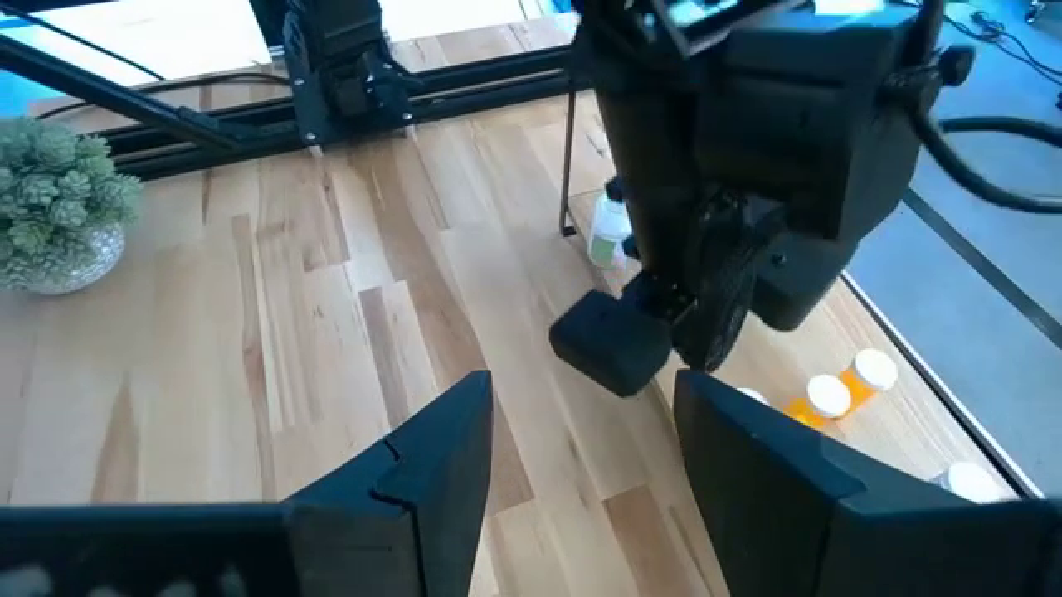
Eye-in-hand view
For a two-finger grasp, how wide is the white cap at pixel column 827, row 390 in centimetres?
Looks like 2.7 cm.
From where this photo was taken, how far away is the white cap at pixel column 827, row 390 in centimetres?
I'd estimate 33.3 cm.
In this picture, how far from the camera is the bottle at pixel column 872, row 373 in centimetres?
It's 34.4 cm away.
